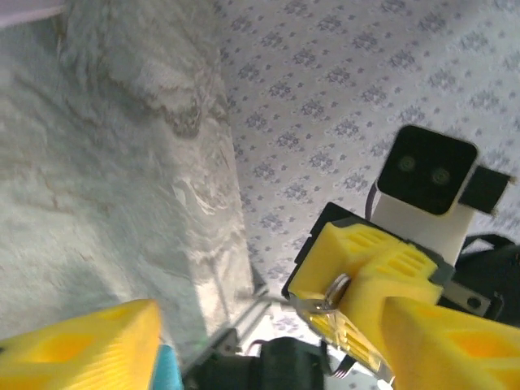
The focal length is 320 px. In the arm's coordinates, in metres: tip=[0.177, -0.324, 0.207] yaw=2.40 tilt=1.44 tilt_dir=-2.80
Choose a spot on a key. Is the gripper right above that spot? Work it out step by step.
Key: pixel (333, 291)
Going straight down, the gripper lands: left of the image
Gap right in the image ≈ 0.012 m
Gap up in the image ≈ 0.010 m
Image right, in the arm's axes = (cos(yaw), sin(yaw)) = (cos(2.40), sin(2.40)) = (-0.737, 0.675)
Image up, in the arm's axes = (-sin(yaw), cos(yaw)) = (-0.675, -0.737)
Move = gap right × image right + gap up × image up = 0.012 × (-0.737, 0.675) + 0.010 × (-0.675, -0.737) = (-0.016, 0.001) m
New position = tip + move = (0.177, -0.324) + (-0.016, 0.001) = (0.161, -0.323) m
Distance to move = √((-0.016)² + 0.001²) = 0.016 m
Lined up (within 0.02 m)? 0.016 < 0.02, so yes
